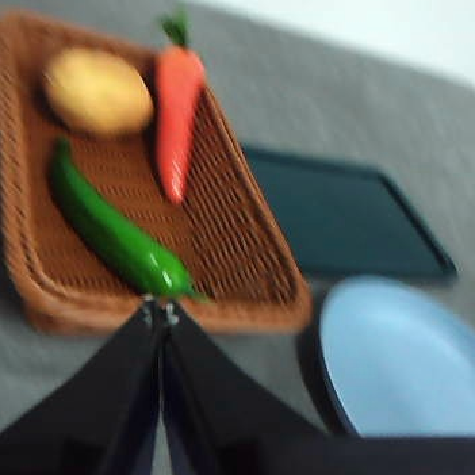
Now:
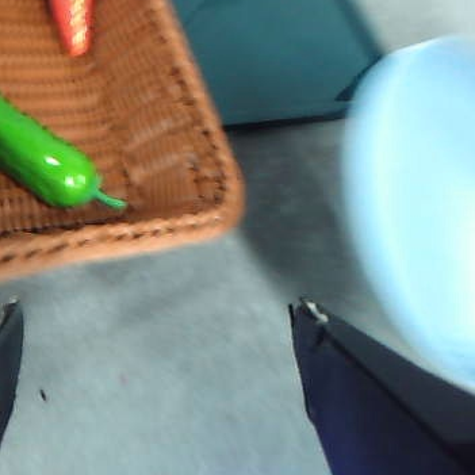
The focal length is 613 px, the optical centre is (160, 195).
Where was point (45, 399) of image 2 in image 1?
hidden
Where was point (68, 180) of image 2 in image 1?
[166, 277]
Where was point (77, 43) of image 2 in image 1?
[176, 190]
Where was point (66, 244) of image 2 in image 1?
hidden
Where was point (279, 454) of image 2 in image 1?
out of view
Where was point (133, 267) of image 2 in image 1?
hidden
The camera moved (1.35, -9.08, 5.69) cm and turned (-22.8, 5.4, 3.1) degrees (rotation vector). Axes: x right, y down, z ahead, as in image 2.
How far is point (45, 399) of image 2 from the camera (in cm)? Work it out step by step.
Match in image 1: hidden, so can't triangulate
Depth ≈ 29.5 cm
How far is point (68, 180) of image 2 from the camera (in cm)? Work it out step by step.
Match in image 1: (166, 277)
Lens distortion: small
With the camera's turn undone = (166, 277) rotated by (22.8, -5.4, -3.1) degrees = (104, 30)
Shift in y = 30 − 180 = -150 px
Pixels from centre = 30 − 195 = -165 px
Depth = (focal length × move down − pixels from centre × move ahead) / shift = (613 × (-9.08) − (-165) × 5.69) / (-150) = (-5566.04 − (-938.85)) / (-150) = -4627.19 / (-150) = 30.8 cm
